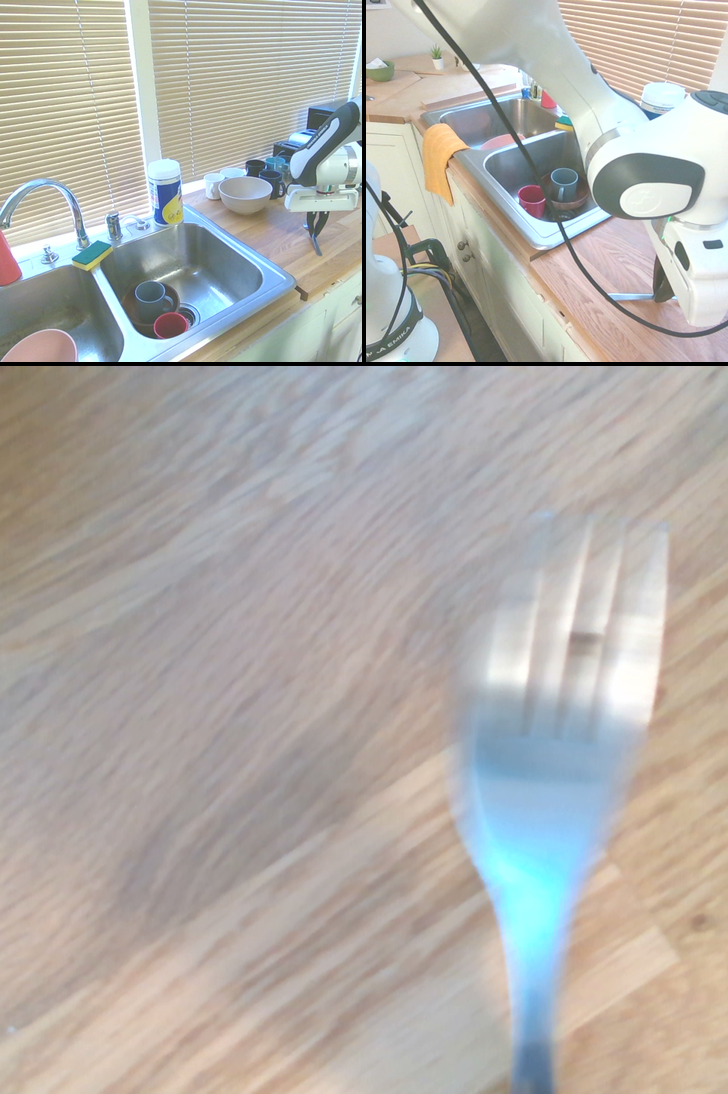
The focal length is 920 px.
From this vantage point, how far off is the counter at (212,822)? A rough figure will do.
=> approx. 15 cm
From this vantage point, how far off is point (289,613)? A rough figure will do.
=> approx. 15 cm
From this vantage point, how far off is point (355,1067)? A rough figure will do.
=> approx. 15 cm
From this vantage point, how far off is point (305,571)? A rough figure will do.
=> approx. 15 cm
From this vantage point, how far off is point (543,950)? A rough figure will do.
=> approx. 15 cm
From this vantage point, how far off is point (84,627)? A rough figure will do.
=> approx. 15 cm
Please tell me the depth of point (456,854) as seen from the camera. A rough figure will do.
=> approx. 15 cm
